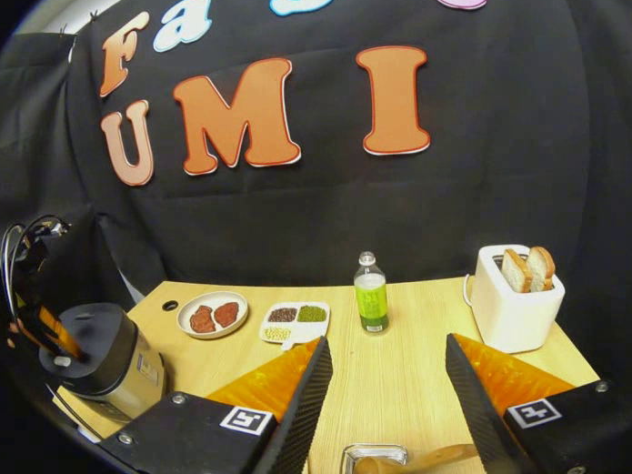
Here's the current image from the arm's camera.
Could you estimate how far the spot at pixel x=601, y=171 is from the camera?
0.499 m
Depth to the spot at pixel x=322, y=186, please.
0.784 m
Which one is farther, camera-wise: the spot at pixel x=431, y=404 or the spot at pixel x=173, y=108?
The spot at pixel x=173, y=108
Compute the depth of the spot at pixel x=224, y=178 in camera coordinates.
0.834 m
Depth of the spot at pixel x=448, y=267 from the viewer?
0.830 m
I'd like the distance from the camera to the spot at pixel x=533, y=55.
0.468 m
